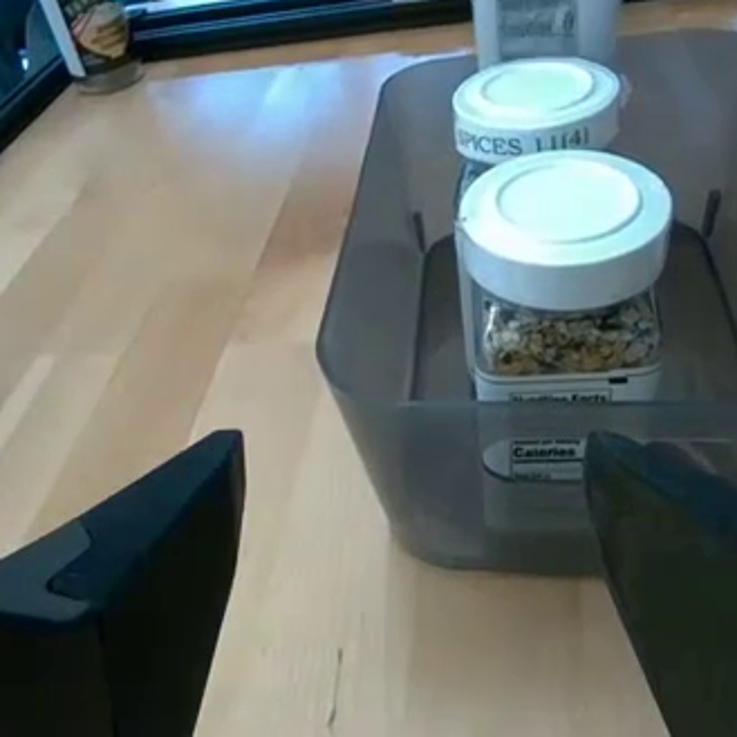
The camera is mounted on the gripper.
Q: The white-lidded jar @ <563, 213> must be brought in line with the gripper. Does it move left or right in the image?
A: Left.
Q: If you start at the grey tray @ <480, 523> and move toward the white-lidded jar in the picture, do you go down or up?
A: Up.
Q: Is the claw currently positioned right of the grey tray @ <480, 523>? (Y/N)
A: N.
